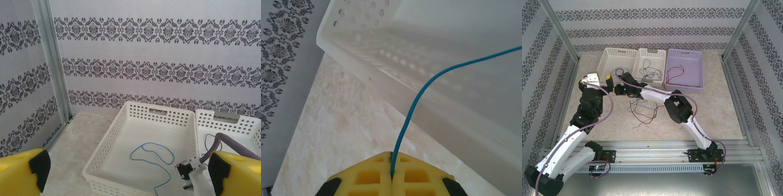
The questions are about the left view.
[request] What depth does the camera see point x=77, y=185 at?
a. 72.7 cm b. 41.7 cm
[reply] b. 41.7 cm
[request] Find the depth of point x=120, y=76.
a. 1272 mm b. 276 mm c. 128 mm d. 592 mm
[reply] d. 592 mm
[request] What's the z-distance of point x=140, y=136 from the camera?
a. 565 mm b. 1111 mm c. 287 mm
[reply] a. 565 mm
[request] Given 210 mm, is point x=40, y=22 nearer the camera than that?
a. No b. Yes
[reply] a. No
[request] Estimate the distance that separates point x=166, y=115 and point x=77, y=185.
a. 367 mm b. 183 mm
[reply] a. 367 mm
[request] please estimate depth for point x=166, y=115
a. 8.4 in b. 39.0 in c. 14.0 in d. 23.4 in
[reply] d. 23.4 in
